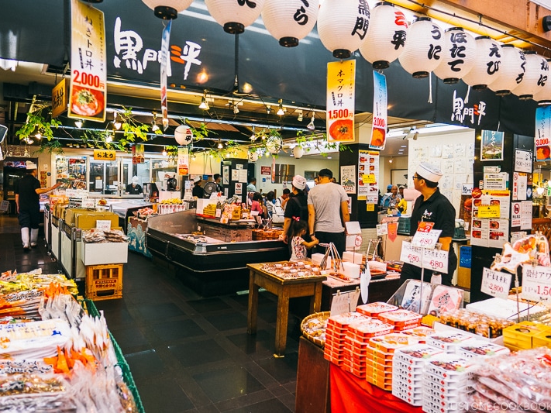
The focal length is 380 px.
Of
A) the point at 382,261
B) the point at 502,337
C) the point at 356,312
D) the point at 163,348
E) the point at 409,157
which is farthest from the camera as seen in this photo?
the point at 409,157

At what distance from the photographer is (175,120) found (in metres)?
11.3

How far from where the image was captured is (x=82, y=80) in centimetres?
269

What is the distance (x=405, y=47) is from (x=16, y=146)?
748 inches

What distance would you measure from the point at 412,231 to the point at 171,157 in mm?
14108

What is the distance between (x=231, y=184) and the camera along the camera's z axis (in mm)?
14978

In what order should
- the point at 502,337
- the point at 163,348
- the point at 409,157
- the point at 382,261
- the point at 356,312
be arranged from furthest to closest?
the point at 409,157, the point at 382,261, the point at 163,348, the point at 356,312, the point at 502,337

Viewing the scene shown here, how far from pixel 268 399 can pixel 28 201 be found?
8.65 metres

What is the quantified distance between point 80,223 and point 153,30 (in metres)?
4.18

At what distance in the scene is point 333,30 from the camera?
288 cm

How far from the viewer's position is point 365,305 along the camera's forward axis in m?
2.83

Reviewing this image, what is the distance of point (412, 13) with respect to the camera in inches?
160

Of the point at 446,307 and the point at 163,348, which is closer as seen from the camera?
the point at 446,307

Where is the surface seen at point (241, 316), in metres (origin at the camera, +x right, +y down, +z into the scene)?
(-0.48, 1.54, 5.32)

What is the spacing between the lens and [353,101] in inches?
154

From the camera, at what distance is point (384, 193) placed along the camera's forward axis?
22.4 meters

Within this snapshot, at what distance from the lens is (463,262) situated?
7.04 m

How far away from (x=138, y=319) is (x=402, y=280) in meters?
3.43

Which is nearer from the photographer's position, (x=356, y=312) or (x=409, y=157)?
(x=356, y=312)

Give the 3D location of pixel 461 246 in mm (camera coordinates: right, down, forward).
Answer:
(3430, 729, 7070)

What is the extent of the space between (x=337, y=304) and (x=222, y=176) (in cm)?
1284

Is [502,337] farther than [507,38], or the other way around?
[507,38]

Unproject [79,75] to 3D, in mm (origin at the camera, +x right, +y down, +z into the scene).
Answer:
(-1390, -928, 2679)
